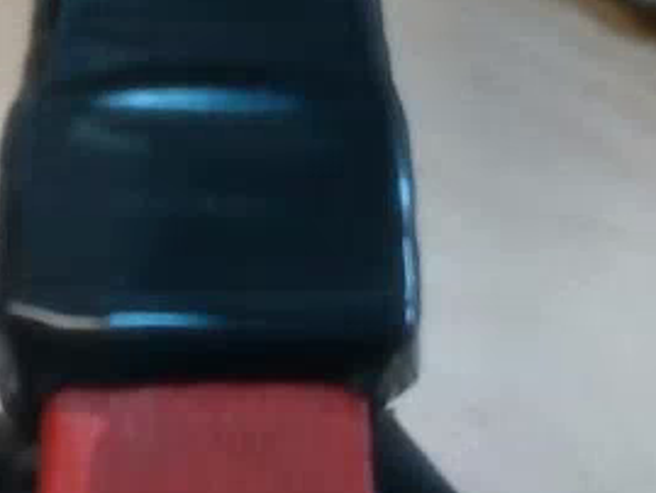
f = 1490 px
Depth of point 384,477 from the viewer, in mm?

95 millimetres

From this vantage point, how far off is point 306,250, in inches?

3.6 inches

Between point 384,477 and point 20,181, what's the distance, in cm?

2.9 centimetres

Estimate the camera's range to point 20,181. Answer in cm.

9.2 centimetres

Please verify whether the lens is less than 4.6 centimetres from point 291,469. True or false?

False

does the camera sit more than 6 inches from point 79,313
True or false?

False

